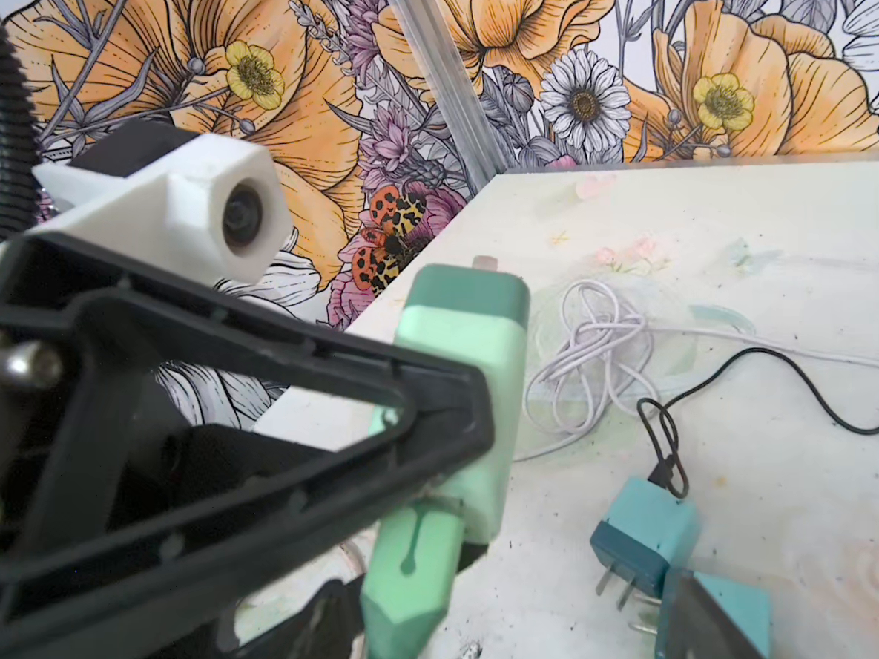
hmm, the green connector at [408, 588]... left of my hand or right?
Left.
